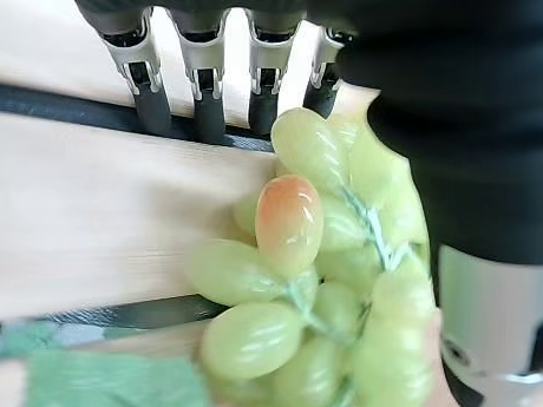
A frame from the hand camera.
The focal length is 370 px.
Ranking the surface at (203, 194) and the surface at (2, 195) by distance from the camera, which comes out farther?
Answer:
The surface at (203, 194).
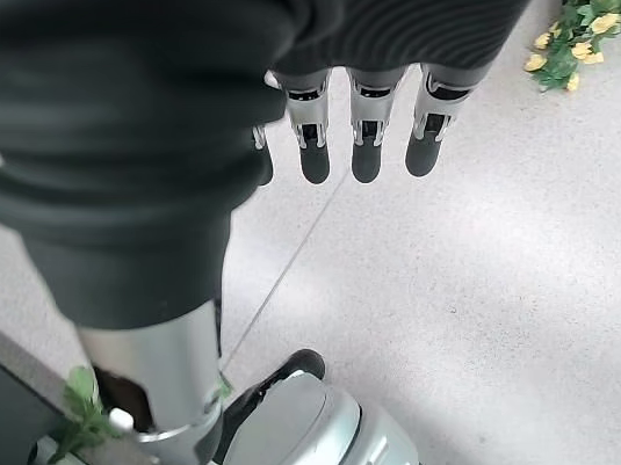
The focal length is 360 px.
Ranking the surface at (613, 392) and the surface at (437, 87) by distance from the camera, which comes out farther?
Answer:
The surface at (613, 392).
